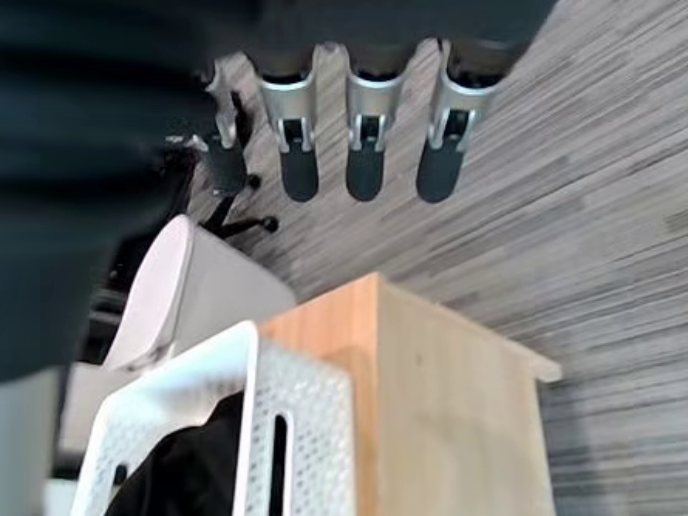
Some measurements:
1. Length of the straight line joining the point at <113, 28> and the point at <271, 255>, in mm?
1527
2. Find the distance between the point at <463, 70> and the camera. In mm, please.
109
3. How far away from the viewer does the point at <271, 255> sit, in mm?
1563
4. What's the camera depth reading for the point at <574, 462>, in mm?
739
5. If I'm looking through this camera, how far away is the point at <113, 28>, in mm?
51
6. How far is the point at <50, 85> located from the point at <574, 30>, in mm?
1150
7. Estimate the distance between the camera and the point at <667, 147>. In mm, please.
793
